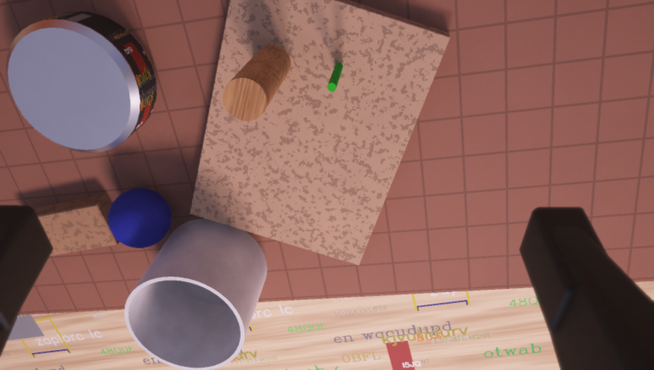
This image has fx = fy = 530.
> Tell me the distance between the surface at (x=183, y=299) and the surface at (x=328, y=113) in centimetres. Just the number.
20
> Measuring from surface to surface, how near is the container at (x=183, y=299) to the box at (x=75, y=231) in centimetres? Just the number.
3
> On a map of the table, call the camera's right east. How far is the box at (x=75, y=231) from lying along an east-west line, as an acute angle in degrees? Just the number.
15
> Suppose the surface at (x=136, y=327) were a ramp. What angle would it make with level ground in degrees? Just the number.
89
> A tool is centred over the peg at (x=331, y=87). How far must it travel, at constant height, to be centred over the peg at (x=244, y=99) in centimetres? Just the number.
4
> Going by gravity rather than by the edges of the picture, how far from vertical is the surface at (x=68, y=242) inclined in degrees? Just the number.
90
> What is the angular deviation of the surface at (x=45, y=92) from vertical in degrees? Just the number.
90
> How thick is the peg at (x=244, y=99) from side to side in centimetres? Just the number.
2
